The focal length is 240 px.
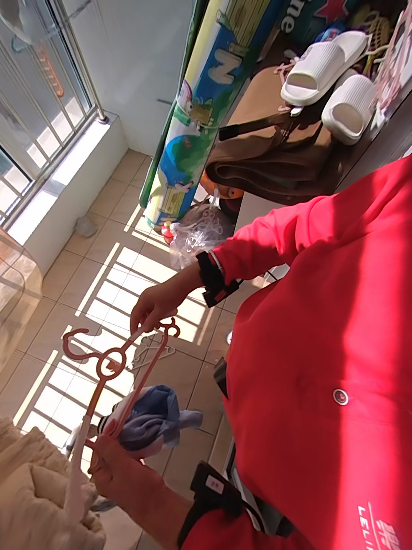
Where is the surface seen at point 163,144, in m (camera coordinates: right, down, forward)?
(-0.187, -0.576, 1.062)

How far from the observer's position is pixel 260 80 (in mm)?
684

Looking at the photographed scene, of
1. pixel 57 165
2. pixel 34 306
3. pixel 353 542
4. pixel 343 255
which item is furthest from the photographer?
pixel 57 165

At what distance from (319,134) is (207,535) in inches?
28.61

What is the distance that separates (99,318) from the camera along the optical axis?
4.378 ft

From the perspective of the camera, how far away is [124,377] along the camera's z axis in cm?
122.4

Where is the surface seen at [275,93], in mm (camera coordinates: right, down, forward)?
(179, -464, 617)

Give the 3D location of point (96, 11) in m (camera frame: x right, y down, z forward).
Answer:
(-0.489, -1.177, 1.077)

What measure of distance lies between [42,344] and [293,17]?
168.7 cm

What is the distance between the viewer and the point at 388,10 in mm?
696

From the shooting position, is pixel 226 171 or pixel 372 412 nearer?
pixel 372 412

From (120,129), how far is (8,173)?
68.0 centimetres

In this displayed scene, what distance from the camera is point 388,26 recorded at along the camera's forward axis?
62.3 cm

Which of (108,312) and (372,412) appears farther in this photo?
(108,312)

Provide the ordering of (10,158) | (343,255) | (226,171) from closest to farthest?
(343,255)
(226,171)
(10,158)

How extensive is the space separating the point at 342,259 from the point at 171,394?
0.52 meters

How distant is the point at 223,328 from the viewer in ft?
4.34

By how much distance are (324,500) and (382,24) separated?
0.98 meters

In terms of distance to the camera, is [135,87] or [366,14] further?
[135,87]

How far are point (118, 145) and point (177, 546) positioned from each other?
1.81 meters

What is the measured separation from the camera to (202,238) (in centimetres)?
136.3

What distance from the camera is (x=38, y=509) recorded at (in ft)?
1.86

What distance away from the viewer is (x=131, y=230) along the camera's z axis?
1.50 m
